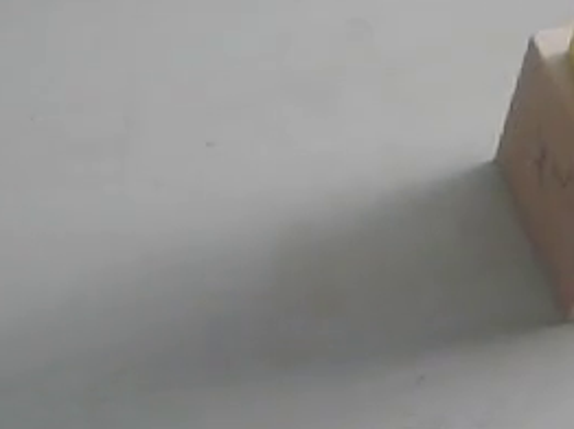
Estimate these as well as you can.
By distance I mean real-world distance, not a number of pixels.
Pixel [347, 202] and pixel [9, 178] are 13 centimetres apart.
A string stretched from pixel [73, 176] to pixel [351, 373] would measure 14 centimetres.
Along the camera's viewing axis, pixel [351, 373] is 40 centimetres out.
From the viewpoint of this photo, pixel [73, 176] is 44 centimetres away.
In camera coordinates, pixel [312, 44] has a depth of 48 centimetres.
Pixel [347, 202] is at a depth of 44 centimetres.
distance from pixel [312, 44] to pixel [250, 86] is roughly 4 centimetres
